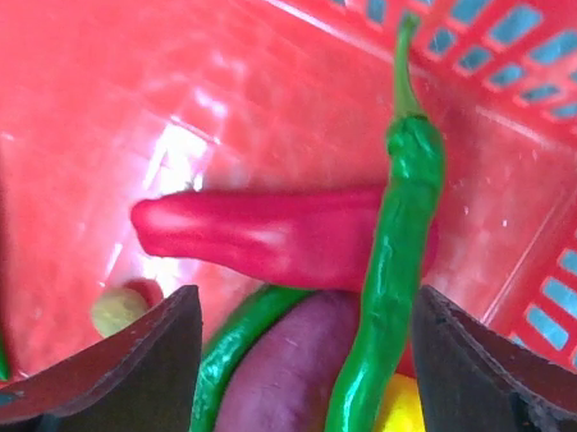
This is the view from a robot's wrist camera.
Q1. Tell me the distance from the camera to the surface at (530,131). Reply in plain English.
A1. The image puts the surface at (530,131) at a depth of 247 mm.

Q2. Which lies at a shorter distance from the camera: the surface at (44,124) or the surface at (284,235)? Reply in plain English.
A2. In this photo, of the surface at (44,124) and the surface at (284,235), the one closer to the camera is the surface at (284,235).

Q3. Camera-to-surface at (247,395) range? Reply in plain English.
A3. The distance between the camera and the surface at (247,395) comes out to 246 mm.

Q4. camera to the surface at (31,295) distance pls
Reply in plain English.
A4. The surface at (31,295) is at a depth of 312 mm.

